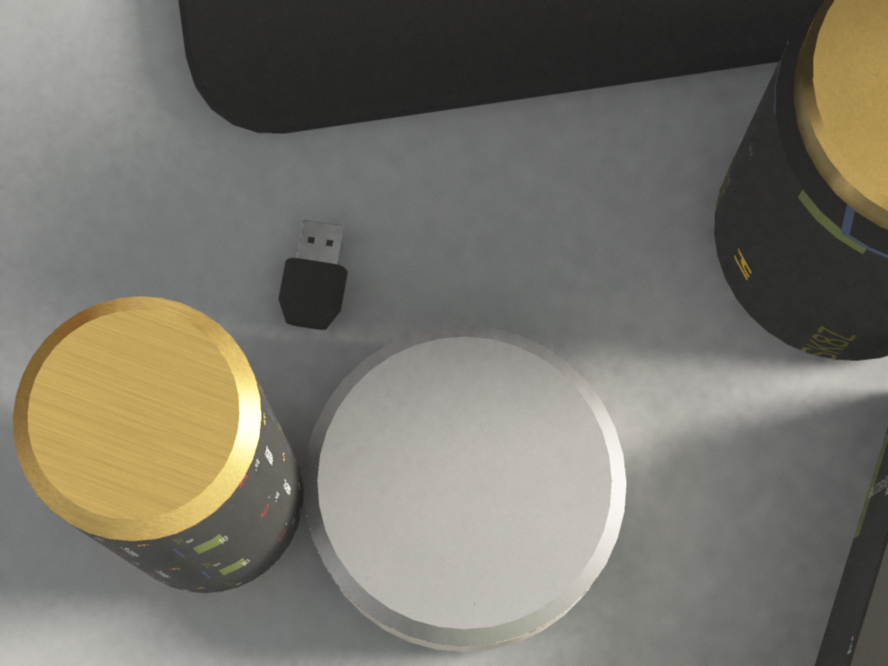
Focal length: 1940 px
### Range to the can at column 159, row 444 (cm)? Answer in a sentence.
The camera sees the can at column 159, row 444 at a depth of 41.0 cm.

### Range to the USB stick at column 314, row 277 (cm)? Answer in a sentence.
The camera sees the USB stick at column 314, row 277 at a depth of 54.6 cm.

### Range to the spot at pixel column 316, row 383 (cm)? Answer in a sentence.
The camera sees the spot at pixel column 316, row 383 at a depth of 54.9 cm.

### Range to the spot at pixel column 813, row 348 (cm)? Answer in a sentence.
The camera sees the spot at pixel column 813, row 348 at a depth of 53.8 cm.

### Range to the spot at pixel column 303, row 13 (cm)? Answer in a sentence.
The camera sees the spot at pixel column 303, row 13 at a depth of 56.3 cm.

### Range to the spot at pixel column 6, row 460 (cm)? Answer in a sentence.
The camera sees the spot at pixel column 6, row 460 at a depth of 54.5 cm.

### What distance separates the spot at pixel column 474, row 545 from the camera (cm)? Answer in a sentence.
Judging by eye, the spot at pixel column 474, row 545 is 50.4 cm from the camera.

### Based on this photo, what's the distance between the can at column 159, row 444 and the USB stick at column 314, row 277 (cm)? Answer in a sentence.
The real-world distance between the can at column 159, row 444 and the USB stick at column 314, row 277 is approximately 14.3 cm.

